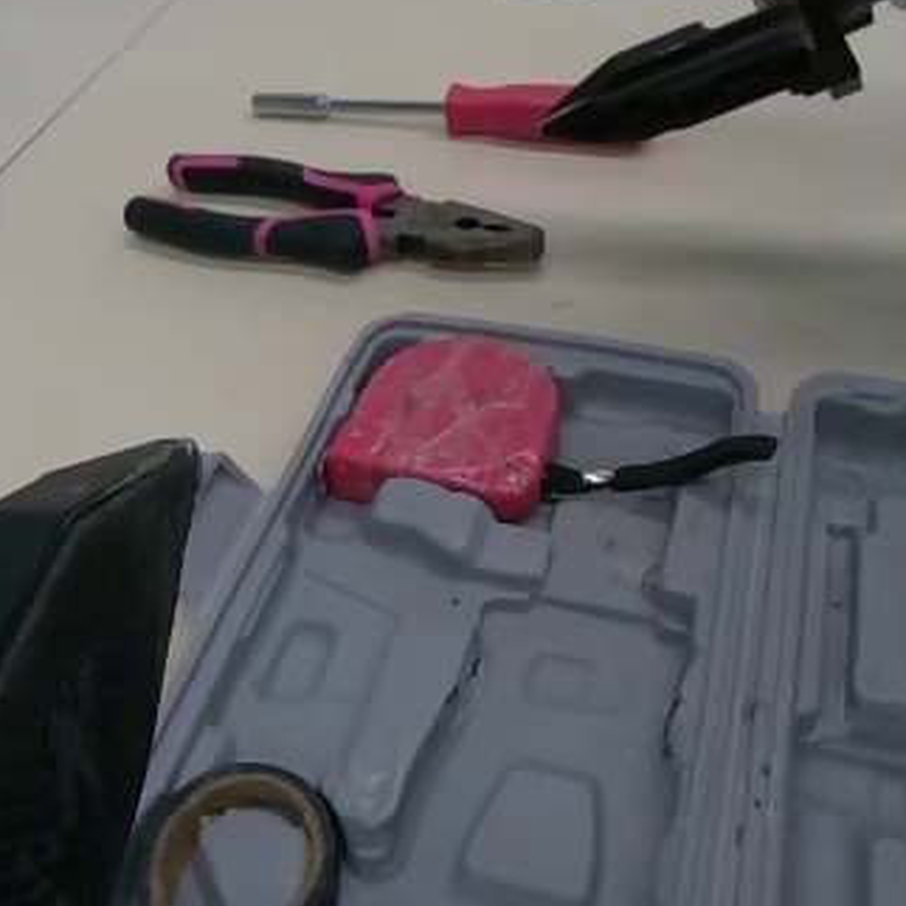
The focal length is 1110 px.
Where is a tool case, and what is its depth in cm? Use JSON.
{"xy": [673, 761], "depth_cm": 23.5}
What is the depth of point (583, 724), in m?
0.256
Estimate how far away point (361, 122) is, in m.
0.479
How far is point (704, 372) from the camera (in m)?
0.323
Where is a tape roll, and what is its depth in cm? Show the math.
Location: (167, 842)
Edge pixels: (142, 875), (336, 864)
Size in the image = √((336 - 142)² + (875 - 864)²) = 194 px
True size ≈ 3.9 cm
Distance = focal length × true size / size in the image = 1110 × 3.9 / 194 = 22.3 cm
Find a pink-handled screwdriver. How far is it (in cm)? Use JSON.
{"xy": [474, 111], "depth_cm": 45.4}
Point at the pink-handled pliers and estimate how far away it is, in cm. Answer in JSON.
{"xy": [367, 223], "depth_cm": 39.3}
